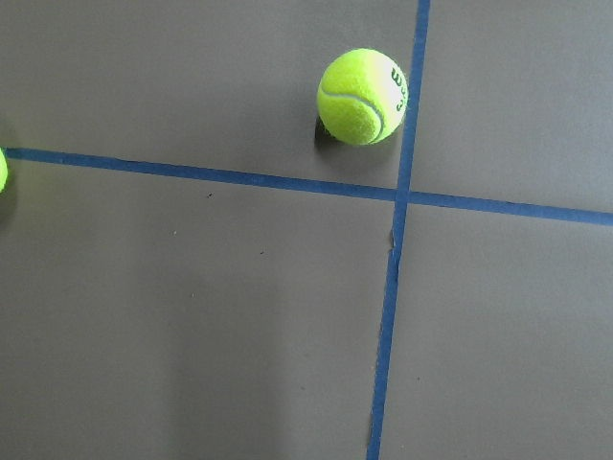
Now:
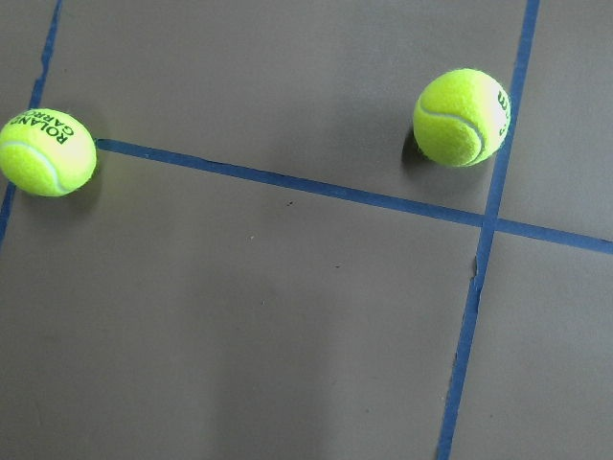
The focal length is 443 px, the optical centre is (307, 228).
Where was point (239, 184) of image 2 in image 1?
[157, 181]
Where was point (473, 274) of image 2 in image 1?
[391, 246]
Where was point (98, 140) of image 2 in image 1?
[7, 149]
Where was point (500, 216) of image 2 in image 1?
[411, 188]
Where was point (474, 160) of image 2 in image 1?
[378, 137]
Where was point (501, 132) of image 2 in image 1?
[398, 108]
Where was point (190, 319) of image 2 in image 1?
[121, 319]
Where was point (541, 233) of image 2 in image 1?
[451, 201]
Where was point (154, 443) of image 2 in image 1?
[98, 444]
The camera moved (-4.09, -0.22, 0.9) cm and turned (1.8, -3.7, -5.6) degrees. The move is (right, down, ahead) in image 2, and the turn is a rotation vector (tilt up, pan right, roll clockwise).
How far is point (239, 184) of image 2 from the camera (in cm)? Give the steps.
In image 1: (157, 181)
Lens distortion: small
Corrected for the turn = (157, 181) rotated by (-1.8, 3.7, 5.6) degrees = (193, 183)
Parallax in x = 193 - 239 = -46 px
Pixels from centre = 193 - 307 = -114 px
Depth = (focal length × move right - pixels from centre × move ahead) / parallax = (443 × (-4.09) - (-114) × 0.9) / (-46) = (-1811.87 - (-102.6)) / (-46) = -1709.27 / (-46) = 37.2 cm
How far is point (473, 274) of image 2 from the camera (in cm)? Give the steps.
In image 1: (391, 246)
Lens distortion: small
Corrected for the turn = (391, 246) rotated by (-1.8, 3.7, 5.6) degrees = (418, 270)
Parallax in x = 418 - 473 = -55 px
Pixels from centre = 418 - 307 = 111 px
Depth = (focal length × move right - pixels from centre × move ahead) / parallax = (443 × (-4.09) - 111 × 0.9) / (-55) = (-1811.87 - 99.9) / (-55) = -1911.77 / (-55) = 34.8 cm
